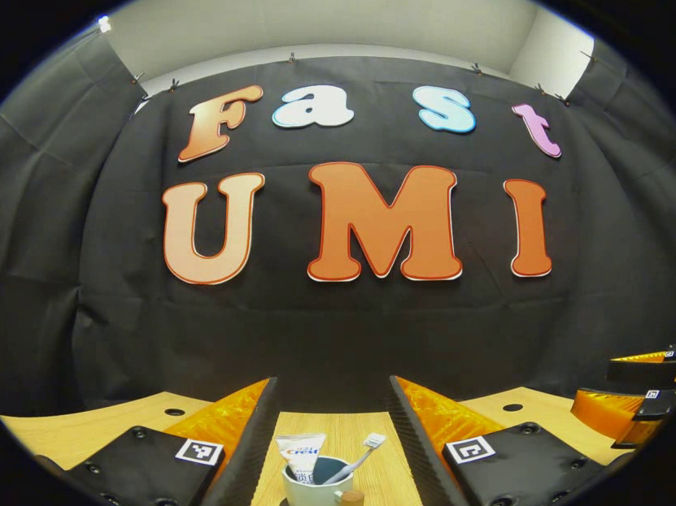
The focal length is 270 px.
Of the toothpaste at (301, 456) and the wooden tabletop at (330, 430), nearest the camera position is the toothpaste.
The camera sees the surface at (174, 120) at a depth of 65.7 cm.
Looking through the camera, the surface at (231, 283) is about 58.1 cm away.
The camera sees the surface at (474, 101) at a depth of 66.0 cm.
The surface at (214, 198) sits 61.2 cm from the camera.
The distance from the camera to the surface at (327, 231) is 59.8 cm.
